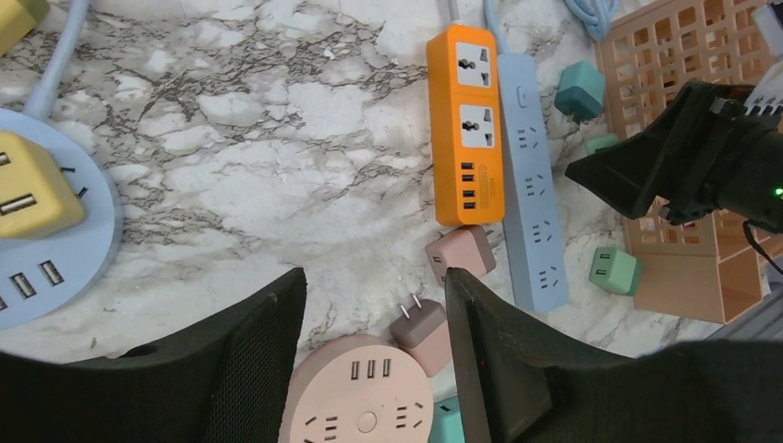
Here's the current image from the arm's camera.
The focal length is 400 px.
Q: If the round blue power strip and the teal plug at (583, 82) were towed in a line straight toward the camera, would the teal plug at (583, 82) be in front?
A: No.
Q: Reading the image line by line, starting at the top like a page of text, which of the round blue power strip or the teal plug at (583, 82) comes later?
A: The round blue power strip.
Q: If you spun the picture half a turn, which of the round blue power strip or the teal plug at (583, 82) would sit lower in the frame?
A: The teal plug.
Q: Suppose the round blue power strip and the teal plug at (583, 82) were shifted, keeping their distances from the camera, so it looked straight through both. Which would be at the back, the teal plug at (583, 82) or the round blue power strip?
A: The teal plug.
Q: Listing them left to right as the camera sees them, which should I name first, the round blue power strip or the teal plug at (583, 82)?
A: The round blue power strip.
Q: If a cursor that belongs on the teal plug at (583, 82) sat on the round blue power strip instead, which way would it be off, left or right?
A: Left.
